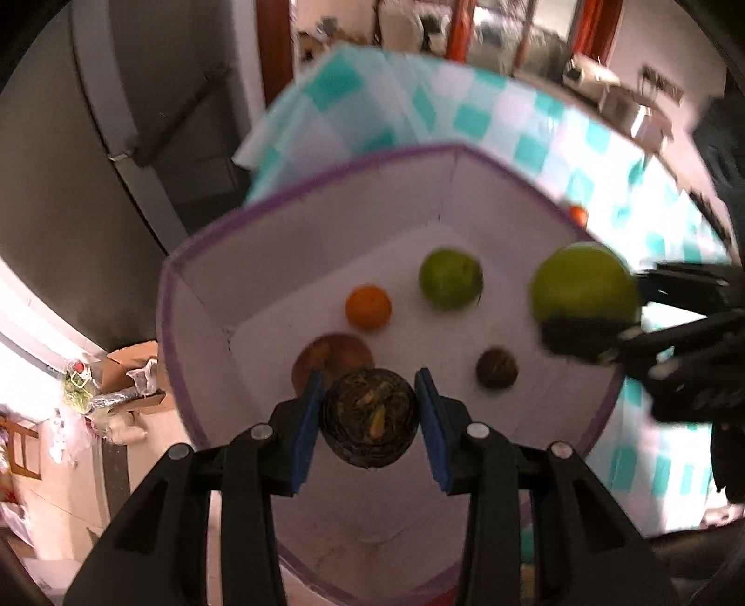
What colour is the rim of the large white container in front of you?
Purple
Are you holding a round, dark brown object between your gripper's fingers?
Yes, a round, dark brown object is held between your gripper's fingers.
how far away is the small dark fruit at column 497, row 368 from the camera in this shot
0.238 m
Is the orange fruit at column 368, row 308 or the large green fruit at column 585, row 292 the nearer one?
the large green fruit
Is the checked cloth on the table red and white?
No, the checked cloth is teal and white.
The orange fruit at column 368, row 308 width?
0.043 m
